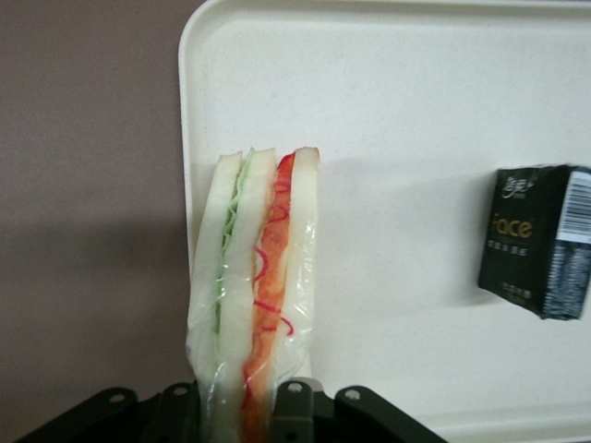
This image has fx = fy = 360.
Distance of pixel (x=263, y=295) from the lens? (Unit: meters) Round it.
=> Roughly 0.12 m.
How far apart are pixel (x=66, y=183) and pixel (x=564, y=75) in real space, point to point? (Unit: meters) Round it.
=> Close to 0.30 m.
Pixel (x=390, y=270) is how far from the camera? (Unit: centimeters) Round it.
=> Approximately 22 cm.
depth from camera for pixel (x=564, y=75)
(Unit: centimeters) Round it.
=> Estimated at 22 cm.
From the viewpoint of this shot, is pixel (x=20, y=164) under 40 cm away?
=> yes
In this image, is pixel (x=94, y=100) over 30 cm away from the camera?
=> no
